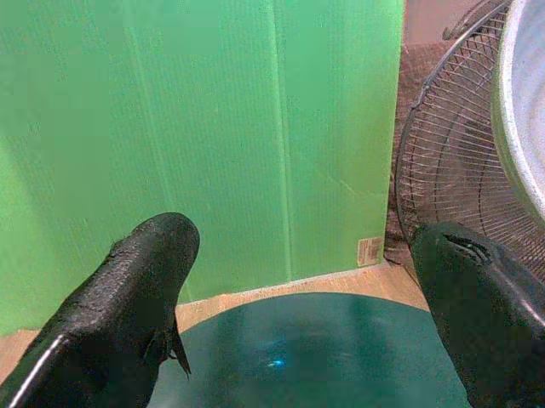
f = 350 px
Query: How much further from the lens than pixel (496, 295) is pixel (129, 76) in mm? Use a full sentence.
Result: Behind pixel (496, 295), at a greater camera distance, sits pixel (129, 76), by 166 mm.
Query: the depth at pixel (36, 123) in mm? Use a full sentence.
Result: Pixel (36, 123) sits 234 mm from the camera.
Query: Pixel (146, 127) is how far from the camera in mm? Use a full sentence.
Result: The depth at pixel (146, 127) is 248 mm.
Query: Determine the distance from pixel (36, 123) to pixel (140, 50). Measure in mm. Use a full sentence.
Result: The estimated distance from pixel (140, 50) to pixel (36, 123) is 87 mm.
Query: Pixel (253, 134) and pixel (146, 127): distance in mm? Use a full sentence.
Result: Measured point to point, pixel (253, 134) and pixel (146, 127) are 78 mm apart.
